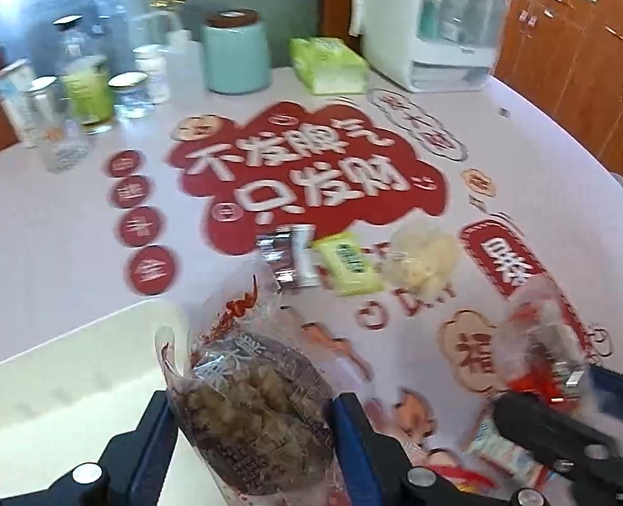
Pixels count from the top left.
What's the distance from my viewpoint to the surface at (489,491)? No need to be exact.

24cm

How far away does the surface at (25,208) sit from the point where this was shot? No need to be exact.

41cm

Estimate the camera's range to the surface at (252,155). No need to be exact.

49cm

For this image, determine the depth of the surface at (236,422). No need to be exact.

9cm

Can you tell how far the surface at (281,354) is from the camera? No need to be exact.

11cm

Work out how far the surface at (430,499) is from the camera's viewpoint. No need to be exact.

7cm

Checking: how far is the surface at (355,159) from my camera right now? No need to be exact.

50cm

